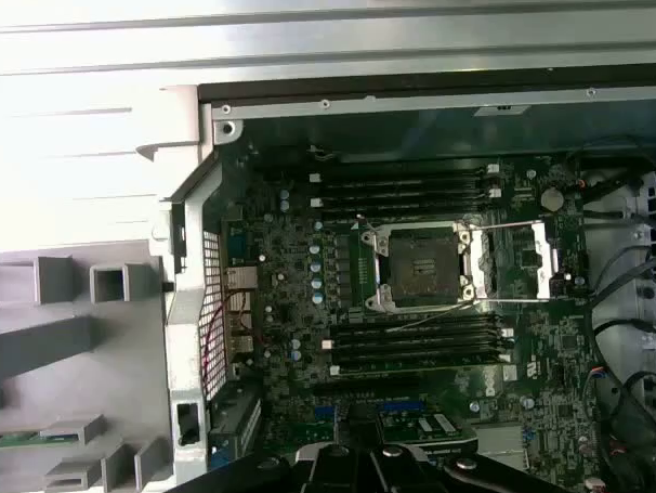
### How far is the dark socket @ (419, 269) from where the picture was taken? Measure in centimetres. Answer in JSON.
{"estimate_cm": 36.2}

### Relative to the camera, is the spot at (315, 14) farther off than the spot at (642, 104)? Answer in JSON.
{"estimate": true}

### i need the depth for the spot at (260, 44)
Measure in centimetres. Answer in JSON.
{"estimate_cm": 39.1}

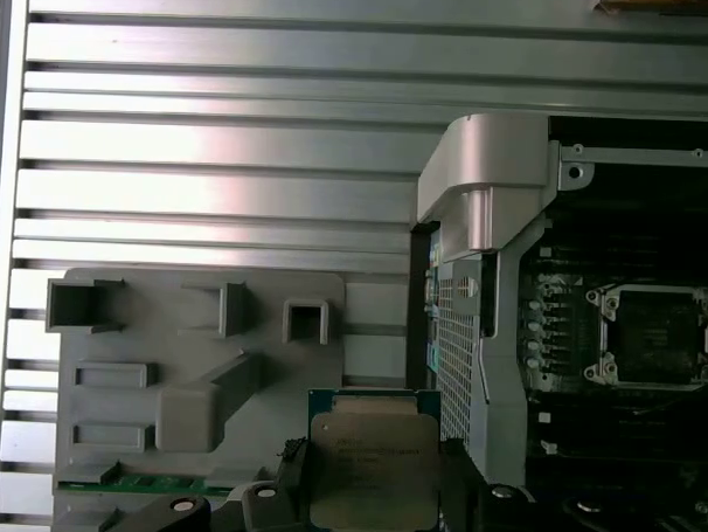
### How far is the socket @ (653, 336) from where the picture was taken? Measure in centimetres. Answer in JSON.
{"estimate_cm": 33.5}

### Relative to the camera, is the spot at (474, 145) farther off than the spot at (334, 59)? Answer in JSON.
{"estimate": false}

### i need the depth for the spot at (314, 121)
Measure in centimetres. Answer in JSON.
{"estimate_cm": 36.6}

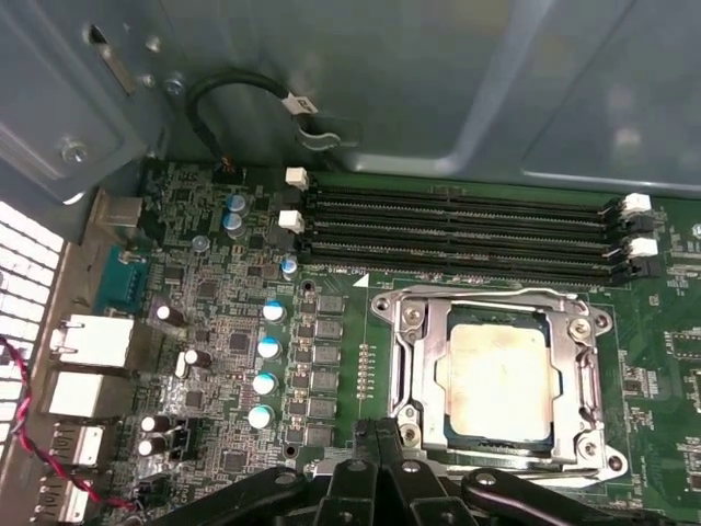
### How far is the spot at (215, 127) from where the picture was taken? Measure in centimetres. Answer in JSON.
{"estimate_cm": 17.7}

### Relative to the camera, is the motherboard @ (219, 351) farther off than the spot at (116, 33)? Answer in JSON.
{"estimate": true}

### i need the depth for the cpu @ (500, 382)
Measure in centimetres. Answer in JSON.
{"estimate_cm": 16.9}

